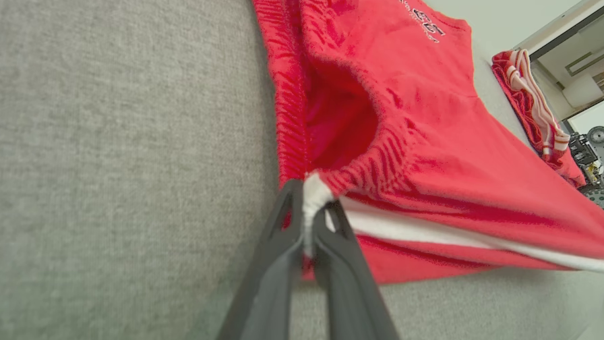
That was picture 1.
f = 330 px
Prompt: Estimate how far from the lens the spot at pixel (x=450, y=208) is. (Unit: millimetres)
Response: Roughly 162 millimeters.

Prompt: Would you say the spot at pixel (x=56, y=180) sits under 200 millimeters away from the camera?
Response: Yes.

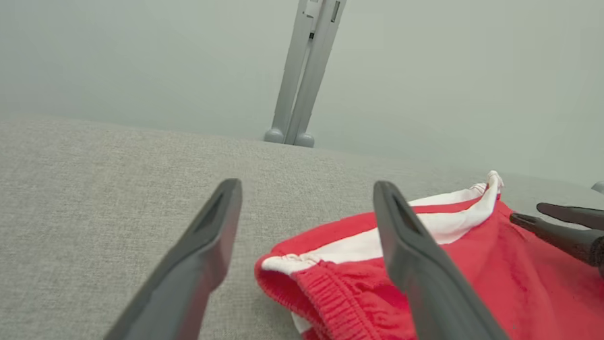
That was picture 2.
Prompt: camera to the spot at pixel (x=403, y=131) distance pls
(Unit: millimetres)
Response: Roughly 747 millimeters.

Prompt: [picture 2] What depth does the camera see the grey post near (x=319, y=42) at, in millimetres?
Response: Roughly 606 millimeters.

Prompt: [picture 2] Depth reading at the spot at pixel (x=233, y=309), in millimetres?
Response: Roughly 185 millimeters.

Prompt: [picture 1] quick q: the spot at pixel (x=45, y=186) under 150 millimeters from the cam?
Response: Yes.

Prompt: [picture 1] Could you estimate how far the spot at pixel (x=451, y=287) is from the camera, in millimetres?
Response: Roughly 180 millimeters.

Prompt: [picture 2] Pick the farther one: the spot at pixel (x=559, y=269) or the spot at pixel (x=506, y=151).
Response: The spot at pixel (x=506, y=151).

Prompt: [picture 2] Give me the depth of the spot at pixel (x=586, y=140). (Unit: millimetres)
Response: Roughly 874 millimeters.

